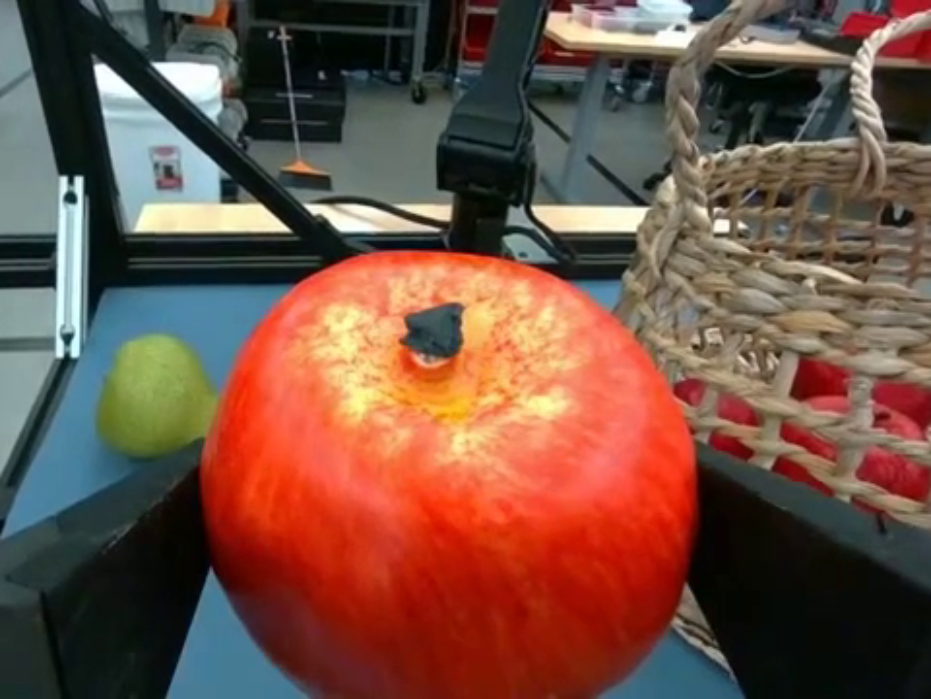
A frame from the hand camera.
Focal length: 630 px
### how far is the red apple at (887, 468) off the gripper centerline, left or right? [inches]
Best guess: 6.8 in to the right.

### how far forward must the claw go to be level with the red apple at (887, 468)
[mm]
Approx. 98 mm.

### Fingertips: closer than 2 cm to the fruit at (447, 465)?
No

